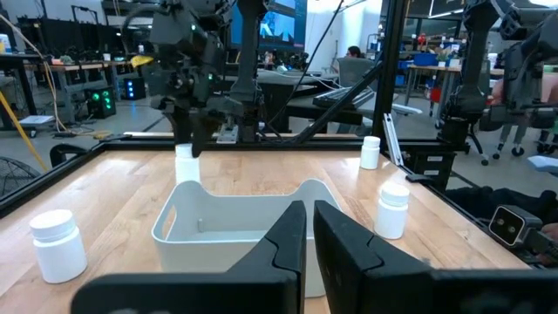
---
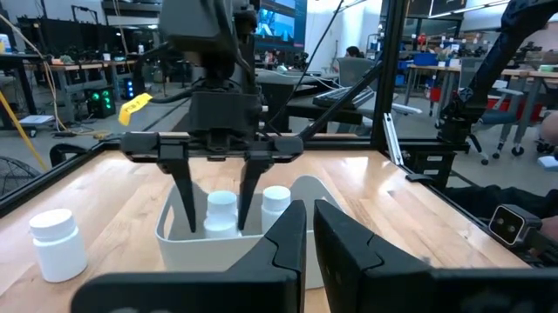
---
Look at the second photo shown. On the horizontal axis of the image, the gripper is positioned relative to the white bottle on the right.
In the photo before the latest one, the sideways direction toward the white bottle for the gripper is left.
